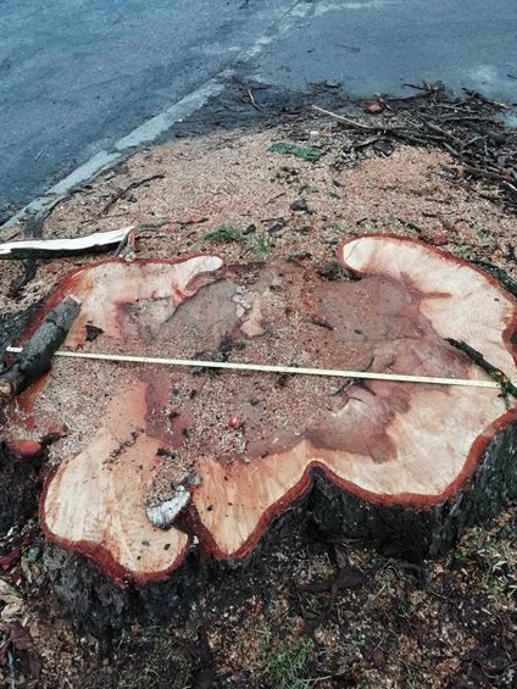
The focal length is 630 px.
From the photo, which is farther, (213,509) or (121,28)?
(121,28)

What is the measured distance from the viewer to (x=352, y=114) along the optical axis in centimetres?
451

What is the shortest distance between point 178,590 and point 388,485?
648mm

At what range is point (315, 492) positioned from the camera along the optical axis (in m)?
1.76

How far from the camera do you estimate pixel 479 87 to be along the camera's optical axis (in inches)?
192

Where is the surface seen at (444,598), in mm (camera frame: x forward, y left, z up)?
(1929, -573, -782)

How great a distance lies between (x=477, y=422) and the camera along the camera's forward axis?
72.4 inches

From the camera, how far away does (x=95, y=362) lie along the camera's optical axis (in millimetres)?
2044

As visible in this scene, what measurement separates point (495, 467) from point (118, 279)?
1.43 m

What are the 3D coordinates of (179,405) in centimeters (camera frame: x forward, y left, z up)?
(191, 24, -19)

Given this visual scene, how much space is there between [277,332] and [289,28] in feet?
15.9

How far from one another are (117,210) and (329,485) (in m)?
2.40

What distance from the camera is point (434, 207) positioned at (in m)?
3.31

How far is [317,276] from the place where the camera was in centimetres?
233

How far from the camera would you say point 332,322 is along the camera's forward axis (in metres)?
2.13

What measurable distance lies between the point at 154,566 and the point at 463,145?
333 cm

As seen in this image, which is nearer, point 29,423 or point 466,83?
point 29,423

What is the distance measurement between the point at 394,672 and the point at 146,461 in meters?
0.93

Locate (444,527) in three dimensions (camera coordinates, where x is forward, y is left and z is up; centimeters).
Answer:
(185, -55, -54)

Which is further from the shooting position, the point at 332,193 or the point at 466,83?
the point at 466,83

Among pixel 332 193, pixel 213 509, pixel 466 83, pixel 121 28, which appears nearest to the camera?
pixel 213 509

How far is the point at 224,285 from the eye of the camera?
7.42ft

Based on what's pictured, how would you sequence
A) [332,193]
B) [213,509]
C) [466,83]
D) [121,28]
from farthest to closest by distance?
1. [121,28]
2. [466,83]
3. [332,193]
4. [213,509]
